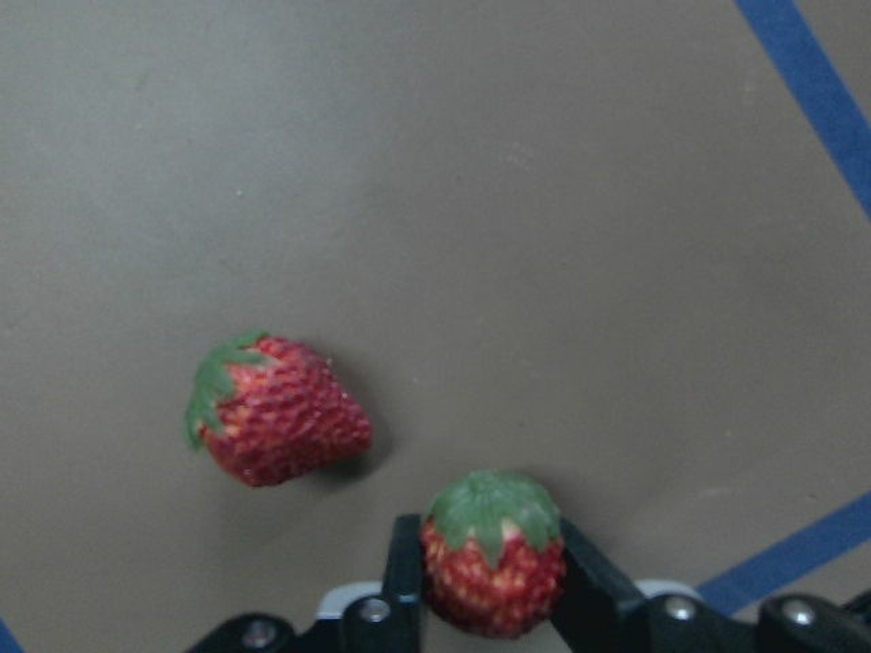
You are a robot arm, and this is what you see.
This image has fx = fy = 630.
Is the strawberry at (270, 411)'s width under 5.7 cm?
A: No B: Yes
B
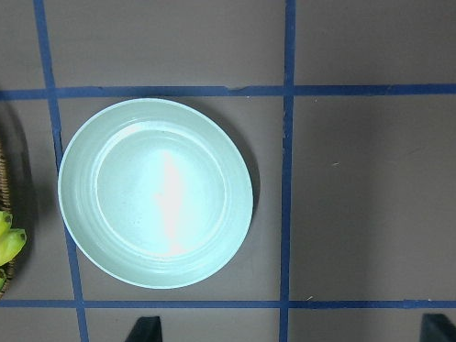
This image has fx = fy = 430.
Is the mint-green plate at (155, 190)'s width under 10 cm?
A: No B: Yes
A
